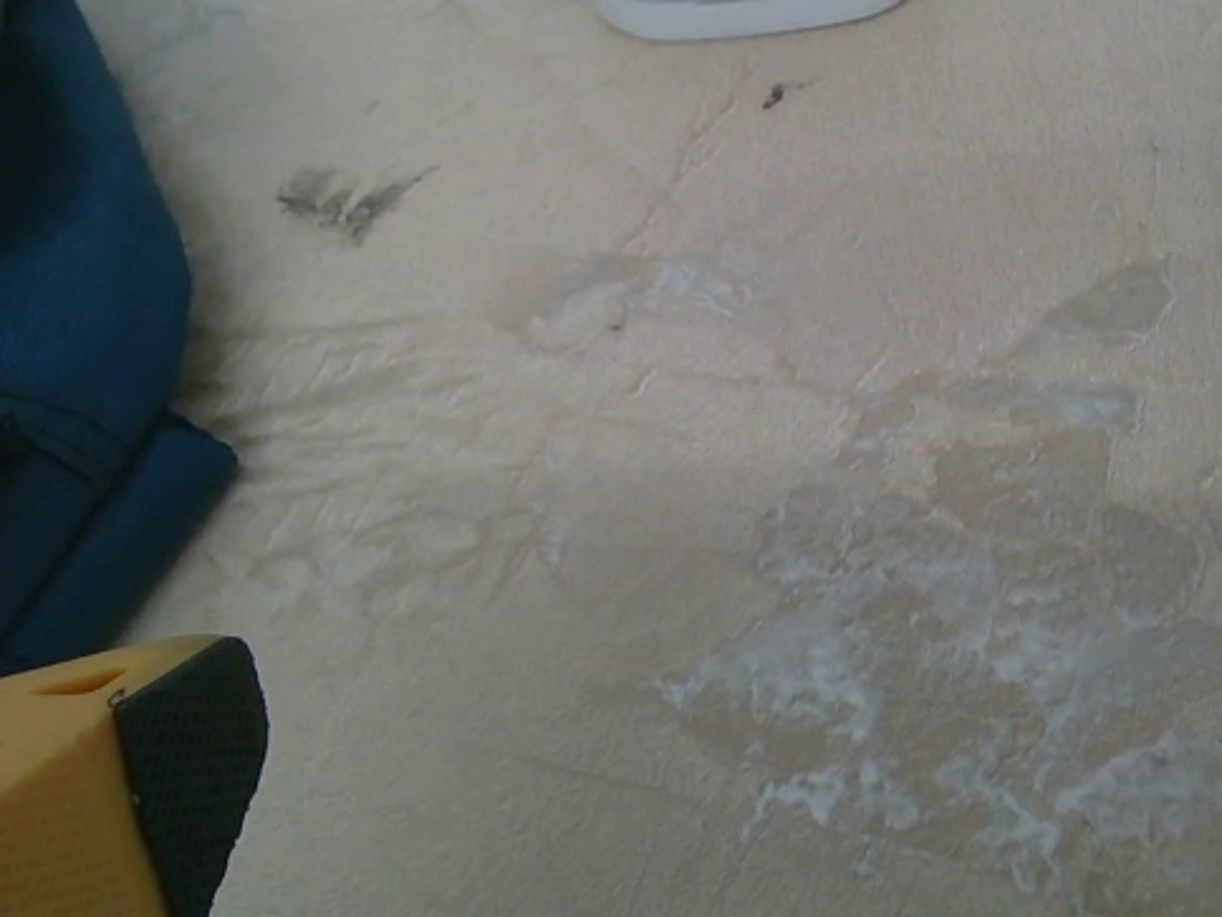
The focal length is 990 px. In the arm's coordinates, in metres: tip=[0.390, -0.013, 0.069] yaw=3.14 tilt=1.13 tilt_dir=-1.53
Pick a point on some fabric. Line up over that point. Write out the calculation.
Fabric: pixel (71, 486)
Where the gripper would land: (794, 829)
Offset right in the picture ≈ -0.118 m
Offset up in the picture ≈ 0.052 m
Picture right, in the arm's axes = (cos(yaw), sin(yaw)) = (cos(3.14), sin(3.14)) = (-1.000, 0.002)
Picture up, in the arm's axes = (-sin(yaw), cos(yaw)) = (-0.002, -1.000)
Move = offset right · picture right + offset up · picture up = -0.118 · (-1.000, 0.002) + 0.052 · (-0.002, -1.000) = (0.118, -0.052) m
Target = tip + move = (0.390, -0.013) + (0.118, -0.052) = (0.508, -0.065) m
Length of the move = √(0.118² + (-0.052)²) = 0.129 m
Lined up before the move (within 0.02 m)? 0.129 ≥ 0.02, so no
